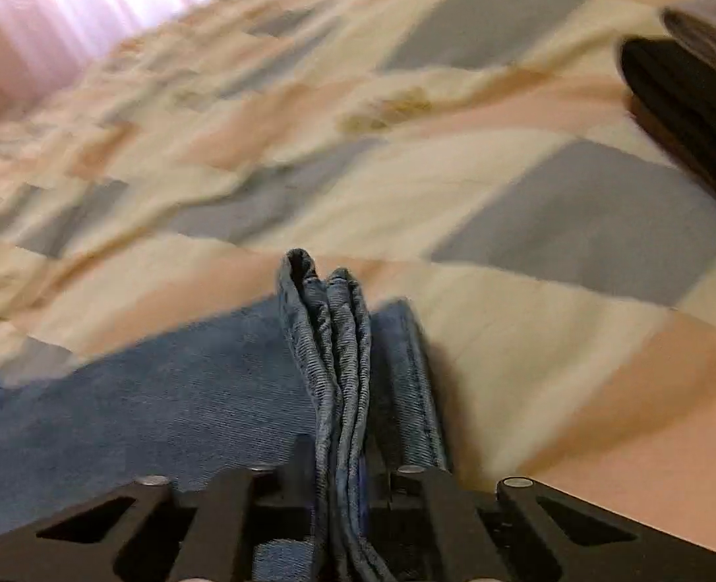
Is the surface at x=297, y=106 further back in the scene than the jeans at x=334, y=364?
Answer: yes
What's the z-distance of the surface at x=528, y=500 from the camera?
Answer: Its depth is about 8.0 centimetres.
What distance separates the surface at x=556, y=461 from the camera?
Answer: Maybe 18.9 centimetres.
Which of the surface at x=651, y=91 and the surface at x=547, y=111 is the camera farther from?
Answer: The surface at x=547, y=111 is farther.
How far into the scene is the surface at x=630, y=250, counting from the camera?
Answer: It's about 23.6 centimetres away.
